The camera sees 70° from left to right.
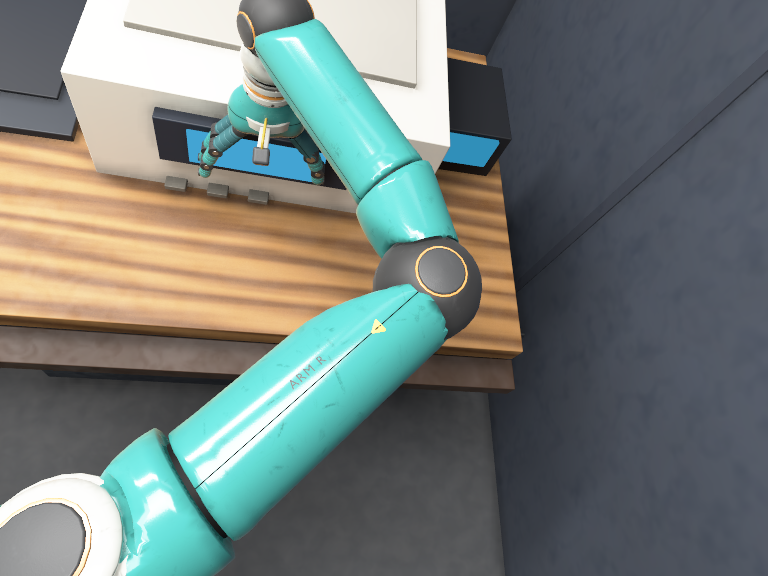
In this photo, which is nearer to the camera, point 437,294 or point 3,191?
point 437,294

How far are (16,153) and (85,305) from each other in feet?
0.863

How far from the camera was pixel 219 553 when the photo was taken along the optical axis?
1.148ft

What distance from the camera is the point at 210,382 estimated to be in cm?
144.1

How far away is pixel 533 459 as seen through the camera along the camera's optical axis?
1.376 meters

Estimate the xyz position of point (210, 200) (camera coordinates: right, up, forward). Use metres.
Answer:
(-0.264, 0.133, 0.833)

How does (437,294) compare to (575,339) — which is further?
(575,339)

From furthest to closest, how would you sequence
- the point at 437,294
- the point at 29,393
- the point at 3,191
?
1. the point at 29,393
2. the point at 3,191
3. the point at 437,294

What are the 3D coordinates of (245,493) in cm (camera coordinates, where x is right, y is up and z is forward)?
(-9.1, -13.5, 35.9)

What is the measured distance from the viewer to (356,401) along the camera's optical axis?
0.397 m

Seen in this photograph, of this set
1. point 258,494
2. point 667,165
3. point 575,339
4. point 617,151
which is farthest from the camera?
point 575,339

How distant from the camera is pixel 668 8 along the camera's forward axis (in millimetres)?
1047

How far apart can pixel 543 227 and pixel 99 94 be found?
108.6 centimetres

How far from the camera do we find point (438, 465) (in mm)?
1542

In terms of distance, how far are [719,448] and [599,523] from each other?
356mm

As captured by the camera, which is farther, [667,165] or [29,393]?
[29,393]

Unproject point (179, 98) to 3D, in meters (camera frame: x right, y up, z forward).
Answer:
(-0.250, 0.231, 0.667)

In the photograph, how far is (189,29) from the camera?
2.276ft

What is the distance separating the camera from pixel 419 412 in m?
1.592

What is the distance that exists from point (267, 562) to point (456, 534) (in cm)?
50.0

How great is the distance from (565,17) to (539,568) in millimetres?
1381

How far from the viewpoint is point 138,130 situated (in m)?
0.721

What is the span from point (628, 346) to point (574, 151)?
511 mm
